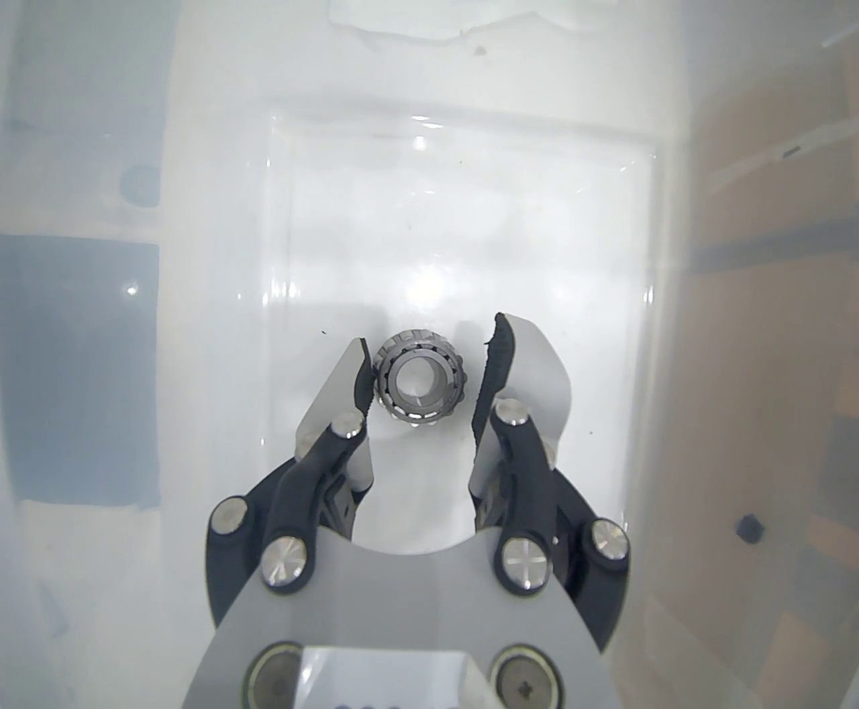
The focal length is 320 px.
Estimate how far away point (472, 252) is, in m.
0.135
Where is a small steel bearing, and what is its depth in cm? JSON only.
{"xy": [419, 370], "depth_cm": 12.5}
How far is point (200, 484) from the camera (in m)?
0.133
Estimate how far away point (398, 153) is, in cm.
12.9
